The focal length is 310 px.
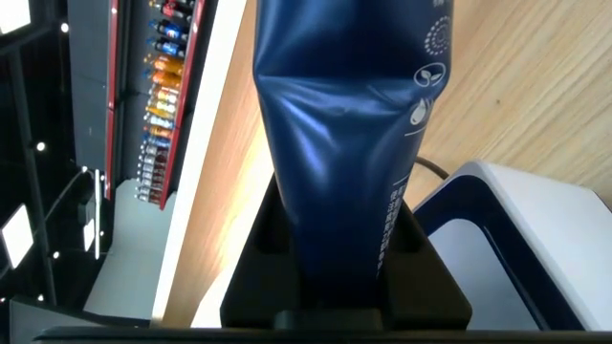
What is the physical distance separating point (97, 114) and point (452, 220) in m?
2.379

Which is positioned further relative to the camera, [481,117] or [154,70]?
[154,70]

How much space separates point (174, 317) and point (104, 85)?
183.5cm

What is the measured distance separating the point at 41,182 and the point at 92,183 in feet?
2.580

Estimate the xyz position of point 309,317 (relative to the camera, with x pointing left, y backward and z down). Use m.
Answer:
(-0.001, -0.065, 0.031)

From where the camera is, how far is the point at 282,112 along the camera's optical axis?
0.055 metres

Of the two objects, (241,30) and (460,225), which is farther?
(241,30)

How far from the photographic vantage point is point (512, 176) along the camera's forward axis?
0.375 ft

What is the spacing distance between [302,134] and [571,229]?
0.103 meters

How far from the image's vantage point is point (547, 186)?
0.386ft

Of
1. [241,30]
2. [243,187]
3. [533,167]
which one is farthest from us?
[243,187]

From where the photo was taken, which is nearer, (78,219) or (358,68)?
(358,68)

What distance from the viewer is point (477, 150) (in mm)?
207

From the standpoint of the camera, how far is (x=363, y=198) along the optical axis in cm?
6.0

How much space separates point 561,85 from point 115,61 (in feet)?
6.748

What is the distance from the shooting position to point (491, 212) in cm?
10.8

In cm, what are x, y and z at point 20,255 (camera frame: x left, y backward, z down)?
(341.8, -370.3, 101.4)

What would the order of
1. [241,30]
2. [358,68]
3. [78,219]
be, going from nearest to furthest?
[358,68] → [241,30] → [78,219]

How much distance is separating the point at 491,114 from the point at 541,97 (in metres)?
0.033

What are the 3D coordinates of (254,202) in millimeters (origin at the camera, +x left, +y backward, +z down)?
(85, -522, 52)

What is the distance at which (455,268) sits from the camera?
119 mm

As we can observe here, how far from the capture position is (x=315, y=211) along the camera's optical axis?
0.064 meters

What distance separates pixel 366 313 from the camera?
0.066 meters
